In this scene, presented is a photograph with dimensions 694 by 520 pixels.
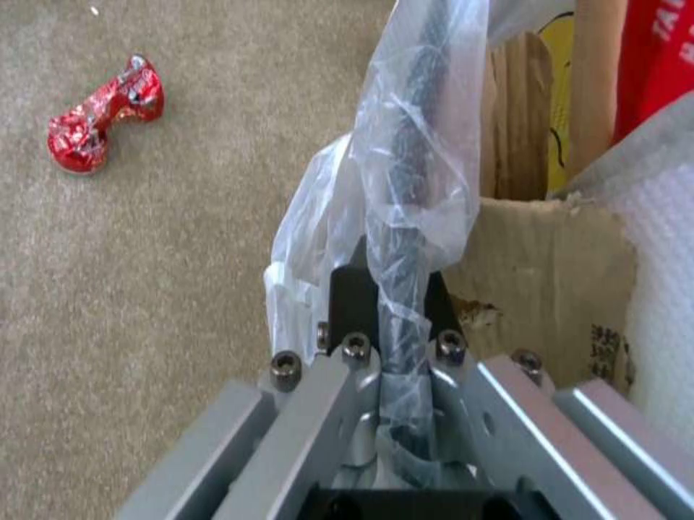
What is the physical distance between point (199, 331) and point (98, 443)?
0.351 ft

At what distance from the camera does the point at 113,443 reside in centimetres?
30.7

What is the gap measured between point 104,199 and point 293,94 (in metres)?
0.242

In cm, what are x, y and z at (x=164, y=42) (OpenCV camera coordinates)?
(-23.8, -21.7, 45.8)

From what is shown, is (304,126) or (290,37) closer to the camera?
(304,126)

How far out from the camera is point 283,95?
0.465 metres

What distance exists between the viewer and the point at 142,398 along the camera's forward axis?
322mm

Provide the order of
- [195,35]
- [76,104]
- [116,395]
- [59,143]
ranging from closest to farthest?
[116,395]
[59,143]
[76,104]
[195,35]

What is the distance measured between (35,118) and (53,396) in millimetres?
242

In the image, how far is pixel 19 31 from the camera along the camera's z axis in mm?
424

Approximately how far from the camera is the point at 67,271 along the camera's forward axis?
0.345 m

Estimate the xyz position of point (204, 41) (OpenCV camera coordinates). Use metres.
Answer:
(-0.191, -0.224, 0.472)

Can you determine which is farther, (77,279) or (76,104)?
(76,104)

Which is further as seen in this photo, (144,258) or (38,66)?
(38,66)

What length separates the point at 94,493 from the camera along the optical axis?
0.292 m

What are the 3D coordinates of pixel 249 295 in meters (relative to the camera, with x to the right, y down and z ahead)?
(-0.102, 0.025, 0.371)

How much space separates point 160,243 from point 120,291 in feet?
0.172

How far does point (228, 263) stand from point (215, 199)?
0.062 m

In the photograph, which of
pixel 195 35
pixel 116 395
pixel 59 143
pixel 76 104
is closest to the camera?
pixel 116 395

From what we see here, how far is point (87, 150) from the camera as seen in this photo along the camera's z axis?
1.205 feet

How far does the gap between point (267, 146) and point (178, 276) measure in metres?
0.158

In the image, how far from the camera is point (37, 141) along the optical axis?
383mm

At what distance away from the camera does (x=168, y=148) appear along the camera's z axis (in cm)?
41.0
